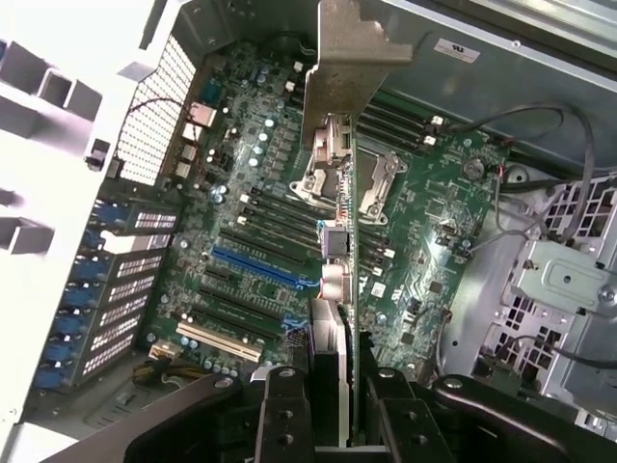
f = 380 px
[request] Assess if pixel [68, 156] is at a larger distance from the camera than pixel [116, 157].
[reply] Yes
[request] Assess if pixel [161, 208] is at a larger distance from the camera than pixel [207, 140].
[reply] No
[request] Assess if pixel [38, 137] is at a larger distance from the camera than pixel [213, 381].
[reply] Yes
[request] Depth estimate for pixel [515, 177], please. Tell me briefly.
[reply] Around 395 millimeters.
